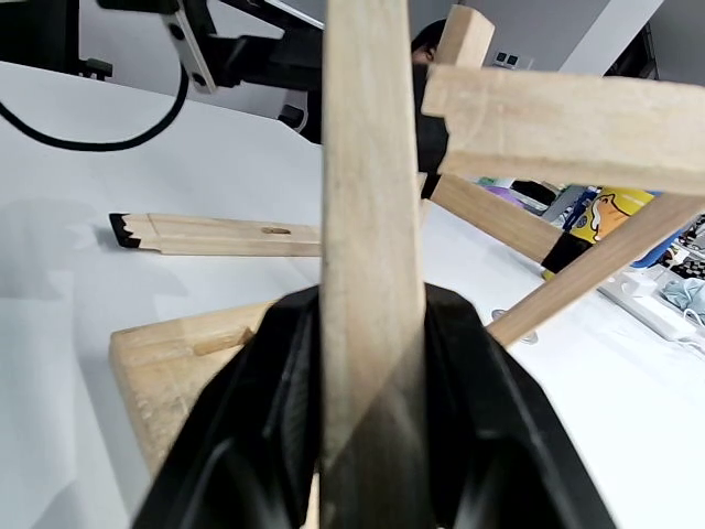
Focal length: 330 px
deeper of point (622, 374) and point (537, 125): Point (622, 374)
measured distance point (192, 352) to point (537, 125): 0.189 m
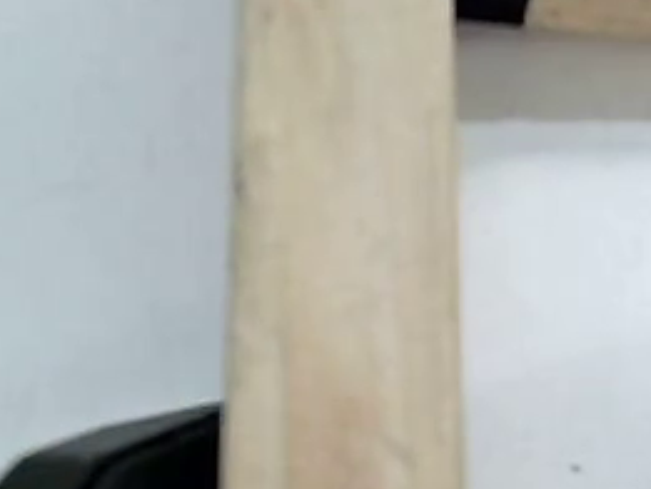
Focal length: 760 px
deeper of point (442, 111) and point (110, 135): Point (110, 135)
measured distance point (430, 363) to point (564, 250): 0.040 m
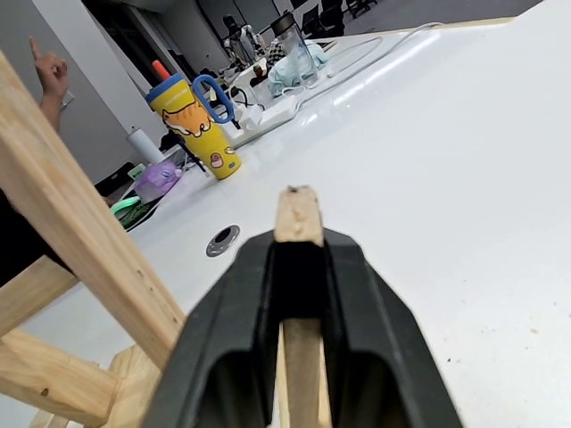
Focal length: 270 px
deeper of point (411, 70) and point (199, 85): Point (199, 85)
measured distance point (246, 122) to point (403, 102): 0.399 m
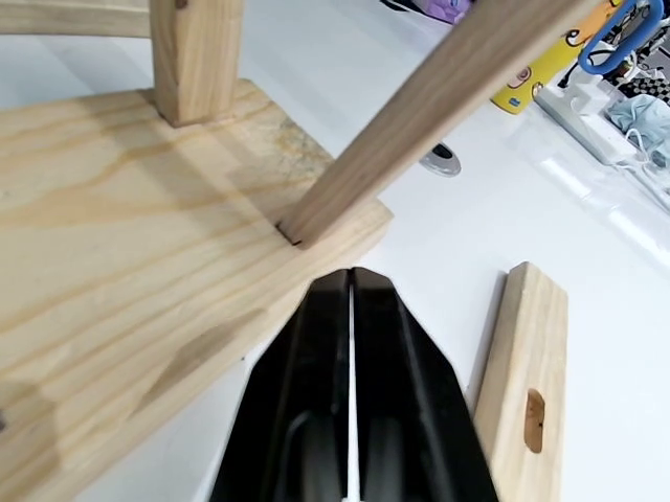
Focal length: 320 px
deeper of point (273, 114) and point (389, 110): Point (273, 114)
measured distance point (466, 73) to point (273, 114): 0.145 m
